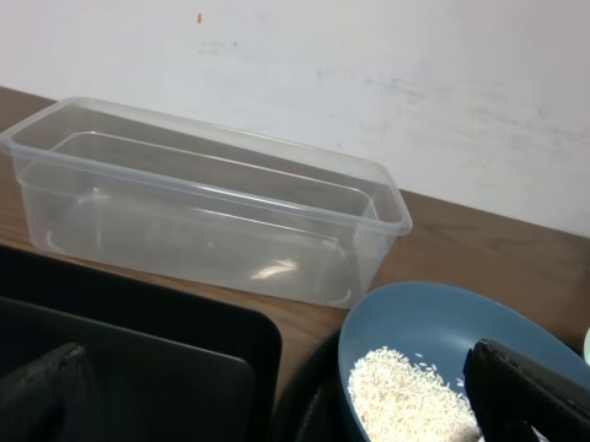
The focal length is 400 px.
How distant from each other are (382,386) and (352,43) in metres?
0.42

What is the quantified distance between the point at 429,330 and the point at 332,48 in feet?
1.23

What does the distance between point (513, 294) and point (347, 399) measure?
0.30 metres

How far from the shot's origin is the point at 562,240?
60.4 centimetres

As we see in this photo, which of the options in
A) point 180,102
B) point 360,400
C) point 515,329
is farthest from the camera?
point 180,102

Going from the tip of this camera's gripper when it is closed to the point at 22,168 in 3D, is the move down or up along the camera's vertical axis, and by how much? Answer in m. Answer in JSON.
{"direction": "up", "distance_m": 0.072}

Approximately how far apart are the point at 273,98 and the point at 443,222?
294 mm

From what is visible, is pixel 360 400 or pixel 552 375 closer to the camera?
pixel 552 375

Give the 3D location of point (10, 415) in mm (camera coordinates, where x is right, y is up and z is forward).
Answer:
(-49, -34, 66)

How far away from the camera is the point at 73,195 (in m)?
0.29

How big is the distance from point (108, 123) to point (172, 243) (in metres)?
0.16

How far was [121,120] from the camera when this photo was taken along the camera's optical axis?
38.4cm

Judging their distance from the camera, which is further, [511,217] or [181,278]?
[511,217]

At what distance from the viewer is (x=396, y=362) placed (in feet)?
1.01

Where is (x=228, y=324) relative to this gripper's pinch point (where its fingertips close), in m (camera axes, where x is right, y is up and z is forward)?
(-0.042, -0.038, 0.182)

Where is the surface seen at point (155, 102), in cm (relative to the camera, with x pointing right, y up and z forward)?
(-20.8, 17.6, 58.5)

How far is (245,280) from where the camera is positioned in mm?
342

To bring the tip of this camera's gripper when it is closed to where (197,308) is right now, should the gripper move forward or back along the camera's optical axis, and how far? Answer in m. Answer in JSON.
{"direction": "forward", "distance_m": 0.179}

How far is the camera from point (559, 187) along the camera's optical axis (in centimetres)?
59.3

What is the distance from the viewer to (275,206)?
292mm

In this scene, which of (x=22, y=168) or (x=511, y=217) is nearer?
(x=22, y=168)

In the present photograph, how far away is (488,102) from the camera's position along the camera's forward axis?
0.54 meters

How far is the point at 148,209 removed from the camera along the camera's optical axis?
29.9 cm

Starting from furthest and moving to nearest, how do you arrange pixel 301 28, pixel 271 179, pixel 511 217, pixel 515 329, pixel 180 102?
pixel 511 217, pixel 180 102, pixel 301 28, pixel 271 179, pixel 515 329

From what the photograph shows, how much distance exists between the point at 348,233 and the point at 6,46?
0.59m

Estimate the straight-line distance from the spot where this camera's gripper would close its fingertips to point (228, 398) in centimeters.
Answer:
18.6

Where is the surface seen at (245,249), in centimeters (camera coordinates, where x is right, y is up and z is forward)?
(-4.1, -2.3, 32.2)
